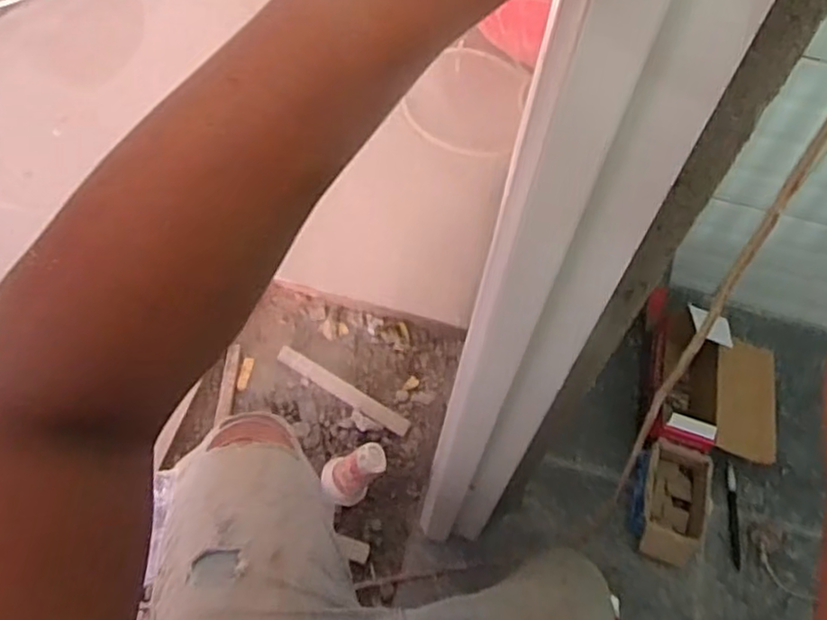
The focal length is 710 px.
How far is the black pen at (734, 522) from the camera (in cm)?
99.5
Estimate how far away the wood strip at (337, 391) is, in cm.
107.7
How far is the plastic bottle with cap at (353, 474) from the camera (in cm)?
95.4
